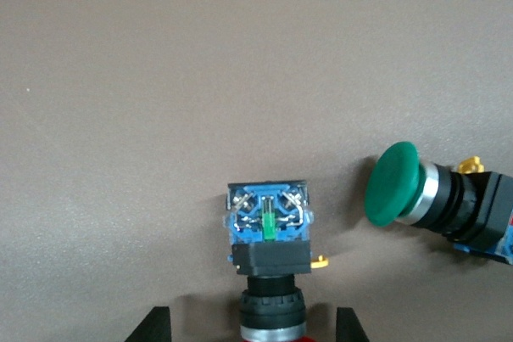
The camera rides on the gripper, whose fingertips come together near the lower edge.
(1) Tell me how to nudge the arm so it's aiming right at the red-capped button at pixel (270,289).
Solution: Right: 0.9 cm / up: 3.0 cm
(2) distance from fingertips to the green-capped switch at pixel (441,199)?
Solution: 10.7 cm
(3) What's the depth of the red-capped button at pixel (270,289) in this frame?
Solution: 13.7 cm
